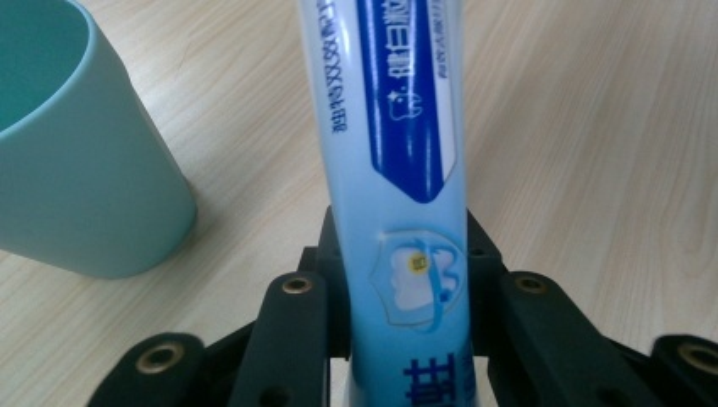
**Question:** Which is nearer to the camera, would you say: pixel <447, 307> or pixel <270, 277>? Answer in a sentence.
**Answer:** The nearer one is pixel <447, 307>.

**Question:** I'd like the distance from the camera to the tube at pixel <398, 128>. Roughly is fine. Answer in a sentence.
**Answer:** The camera is 61 millimeters from the tube at pixel <398, 128>.

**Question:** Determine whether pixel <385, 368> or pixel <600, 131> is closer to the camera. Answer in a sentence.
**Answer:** The closer one is pixel <385, 368>.

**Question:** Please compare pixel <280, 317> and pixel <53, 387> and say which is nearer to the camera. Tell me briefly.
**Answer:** Pixel <280, 317>, by the look of it.

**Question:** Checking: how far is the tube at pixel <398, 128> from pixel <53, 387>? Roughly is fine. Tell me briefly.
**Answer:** About 195 millimeters, straight-line.

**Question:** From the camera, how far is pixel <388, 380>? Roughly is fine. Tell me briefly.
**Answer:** Roughly 70 millimeters from the viewpoint.

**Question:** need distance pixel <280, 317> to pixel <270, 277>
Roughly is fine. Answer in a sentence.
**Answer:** I get 125 millimeters.

